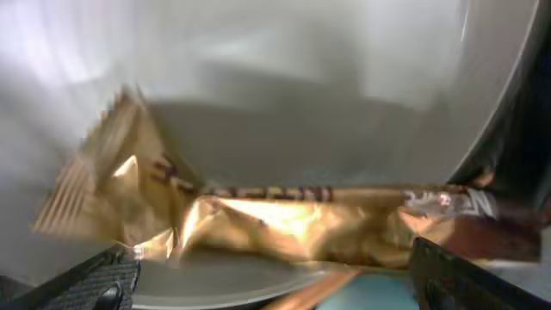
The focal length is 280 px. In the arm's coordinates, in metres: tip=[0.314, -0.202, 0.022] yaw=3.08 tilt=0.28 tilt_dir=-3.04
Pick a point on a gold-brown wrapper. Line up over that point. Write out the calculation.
Gold-brown wrapper: at (284, 220)
Where the gripper would land: (269, 245)
Offset right in the image ≈ 0.005 m
Offset up in the image ≈ 0.009 m
Image right, in the arm's axes = (cos(yaw), sin(yaw)) = (cos(3.08), sin(3.08)) = (-0.998, 0.062)
Image up, in the arm's axes = (-sin(yaw), cos(yaw)) = (-0.062, -0.998)
Move = offset right × image right + offset up × image up = 0.005 × (-0.998, 0.062) + 0.009 × (-0.062, -0.998) = (-0.006, -0.009) m
New position = tip + move = (0.314, -0.202) + (-0.006, -0.009) = (0.308, -0.211) m
Length of the move = √((-0.006)² + (-0.009)²) = 0.011 m
Lined up to begin with (within 0.02 m)? 0.011 < 0.02, so yes
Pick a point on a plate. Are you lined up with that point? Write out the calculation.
Plate: at (301, 77)
Where the gripper would land: (269, 245)
Offset right in the image ≈ 0.017 m
Offset up in the image ≈ 0.055 m
Image right, in the arm's axes = (cos(yaw), sin(yaw)) = (cos(3.08), sin(3.08)) = (-0.998, 0.062)
Image up, in the arm's axes = (-sin(yaw), cos(yaw)) = (-0.062, -0.998)
Move = offset right × image right + offset up × image up = 0.017 × (-0.998, 0.062) + 0.055 × (-0.062, -0.998) = (-0.020, -0.054) m
New position = tip + move = (0.314, -0.202) + (-0.020, -0.054) = (0.294, -0.256) m
Length of the move = √((-0.020)² + (-0.054)²) = 0.058 m
Lined up (within 0.02 m)? 0.058 ≥ 0.02, so no
